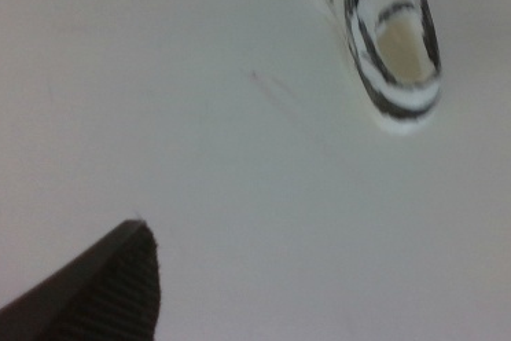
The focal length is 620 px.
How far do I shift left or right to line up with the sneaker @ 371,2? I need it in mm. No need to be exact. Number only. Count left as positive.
-23

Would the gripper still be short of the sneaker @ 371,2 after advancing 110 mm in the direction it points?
Yes.

